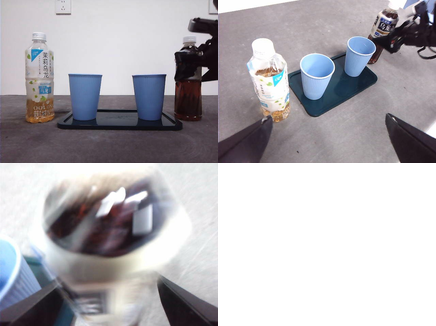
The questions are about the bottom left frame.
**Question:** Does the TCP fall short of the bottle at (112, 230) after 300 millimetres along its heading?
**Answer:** no

